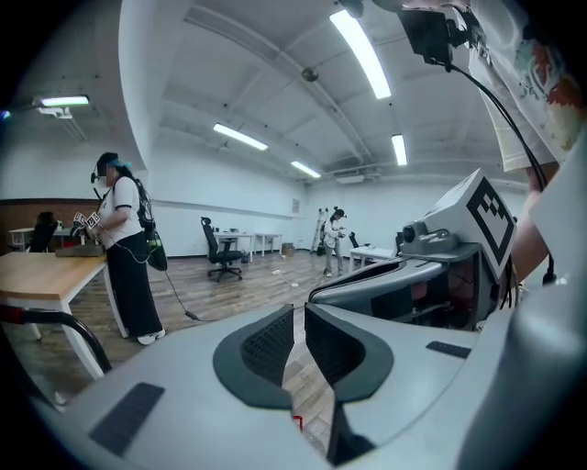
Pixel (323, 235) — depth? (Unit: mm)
Approximately 3109 mm
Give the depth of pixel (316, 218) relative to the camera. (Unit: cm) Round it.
Approximately 583 cm
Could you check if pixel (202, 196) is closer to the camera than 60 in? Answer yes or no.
No
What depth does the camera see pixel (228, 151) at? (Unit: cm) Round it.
Approximately 340 cm
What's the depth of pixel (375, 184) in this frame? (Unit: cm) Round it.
Approximately 428 cm
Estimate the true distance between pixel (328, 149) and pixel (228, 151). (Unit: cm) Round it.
Approximately 292 cm
